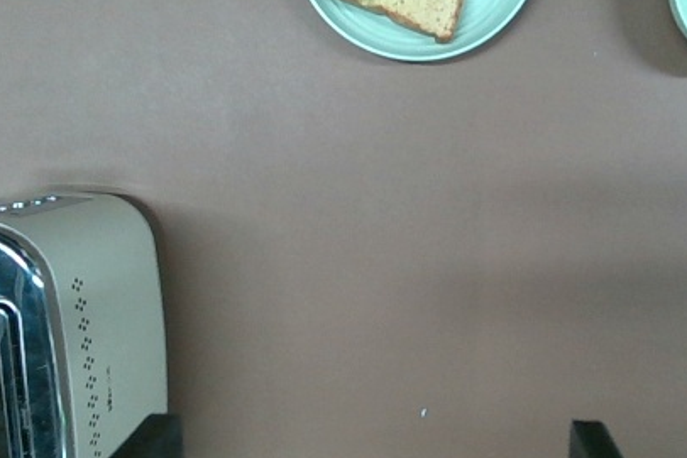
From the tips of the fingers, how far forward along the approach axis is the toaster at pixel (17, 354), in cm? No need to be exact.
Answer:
Estimated 22 cm.
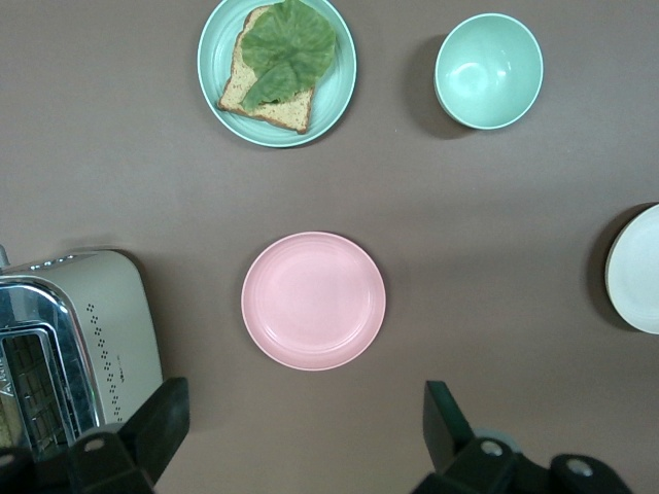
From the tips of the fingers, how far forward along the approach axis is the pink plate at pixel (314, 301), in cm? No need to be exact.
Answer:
Estimated 40 cm.
